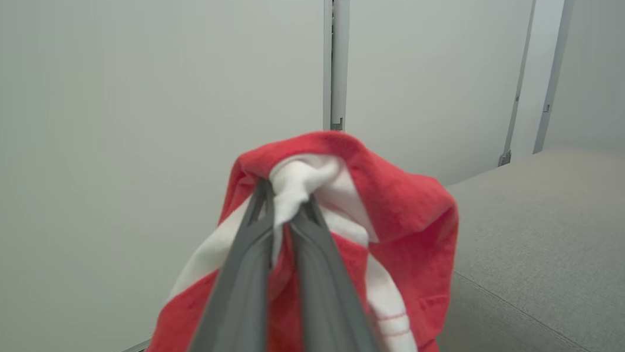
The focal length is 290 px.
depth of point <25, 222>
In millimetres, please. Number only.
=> 441
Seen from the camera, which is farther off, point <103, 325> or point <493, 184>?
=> point <493, 184>
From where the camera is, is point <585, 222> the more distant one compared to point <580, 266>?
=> yes
